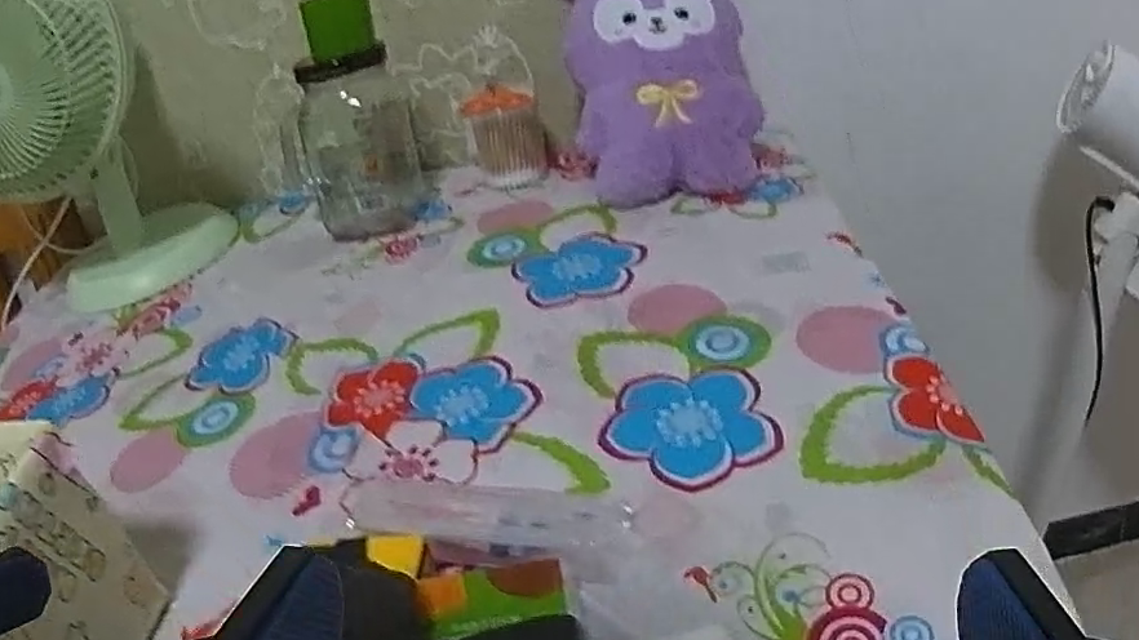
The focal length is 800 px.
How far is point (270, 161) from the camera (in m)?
0.682
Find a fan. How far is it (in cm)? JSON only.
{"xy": [13, 54], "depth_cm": 38.7}
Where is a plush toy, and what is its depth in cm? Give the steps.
Pixel: (652, 43)
Edges: (579, 84), (741, 60)
Span in pixels = √((741 - 579)² + (84 - 60)²) = 164 px
True span ≈ 12.3 cm
Distance = focal length × true span / span in pixels = 800 × 12.3 / 164 = 60.0 cm
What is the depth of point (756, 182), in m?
0.576
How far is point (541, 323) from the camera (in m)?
0.443
